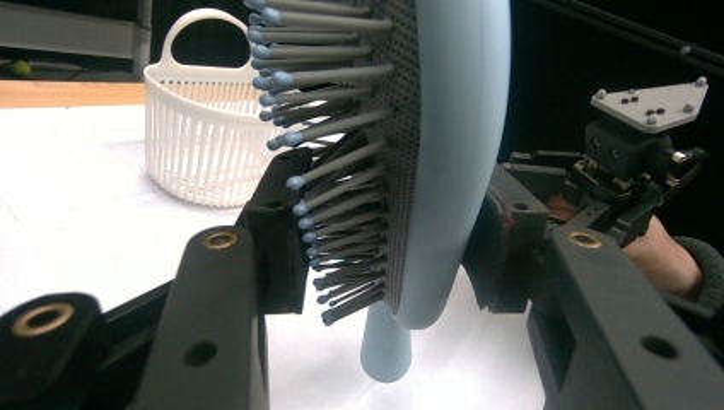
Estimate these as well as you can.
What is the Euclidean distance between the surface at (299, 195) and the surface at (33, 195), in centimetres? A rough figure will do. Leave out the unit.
28
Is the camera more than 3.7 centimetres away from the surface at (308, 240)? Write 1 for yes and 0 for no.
1
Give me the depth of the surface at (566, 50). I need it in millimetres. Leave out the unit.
1013
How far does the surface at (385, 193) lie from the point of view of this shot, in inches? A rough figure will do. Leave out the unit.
3
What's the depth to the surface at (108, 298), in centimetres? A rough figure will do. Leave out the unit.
22
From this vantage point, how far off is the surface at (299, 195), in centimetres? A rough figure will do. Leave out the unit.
9
